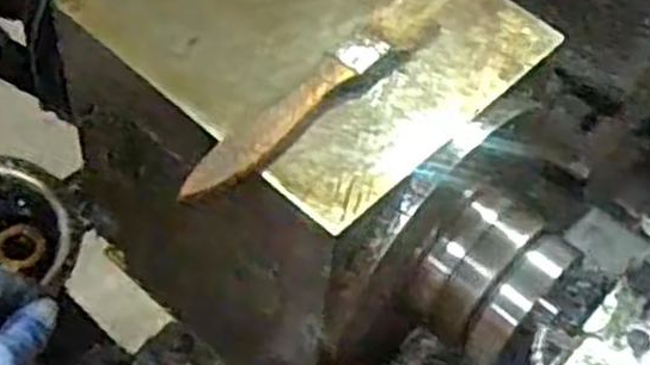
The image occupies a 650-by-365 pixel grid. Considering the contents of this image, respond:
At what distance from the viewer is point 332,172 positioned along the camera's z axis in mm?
368

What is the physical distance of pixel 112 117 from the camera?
0.443m

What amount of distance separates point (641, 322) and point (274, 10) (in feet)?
0.753

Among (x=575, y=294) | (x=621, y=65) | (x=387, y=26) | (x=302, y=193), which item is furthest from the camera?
(x=621, y=65)

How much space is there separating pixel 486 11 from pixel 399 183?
0.109m

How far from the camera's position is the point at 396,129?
1.255 feet

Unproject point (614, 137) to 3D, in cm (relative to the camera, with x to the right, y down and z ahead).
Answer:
(21.0, -3.2, 67.2)

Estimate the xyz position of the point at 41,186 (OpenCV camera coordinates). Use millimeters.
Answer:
(-198, 3, 658)

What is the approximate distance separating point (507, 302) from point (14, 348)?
23.2cm

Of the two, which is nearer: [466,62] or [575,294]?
[466,62]

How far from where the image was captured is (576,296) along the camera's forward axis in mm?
512

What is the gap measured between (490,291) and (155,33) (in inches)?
7.09

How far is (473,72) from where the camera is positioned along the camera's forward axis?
0.403 m

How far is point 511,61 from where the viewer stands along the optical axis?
1.333 feet

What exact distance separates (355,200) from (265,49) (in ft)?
0.300

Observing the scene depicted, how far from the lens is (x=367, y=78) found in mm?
393

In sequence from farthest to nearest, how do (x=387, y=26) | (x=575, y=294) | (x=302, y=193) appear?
1. (x=575, y=294)
2. (x=387, y=26)
3. (x=302, y=193)

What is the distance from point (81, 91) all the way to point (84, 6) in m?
0.064

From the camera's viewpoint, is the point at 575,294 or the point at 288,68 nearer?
the point at 288,68

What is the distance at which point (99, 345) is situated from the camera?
2.131ft

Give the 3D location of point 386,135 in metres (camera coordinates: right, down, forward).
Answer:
(0.025, -0.019, 0.380)

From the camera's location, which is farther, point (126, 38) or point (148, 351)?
point (148, 351)

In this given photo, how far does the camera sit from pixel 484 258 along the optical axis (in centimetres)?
40.2
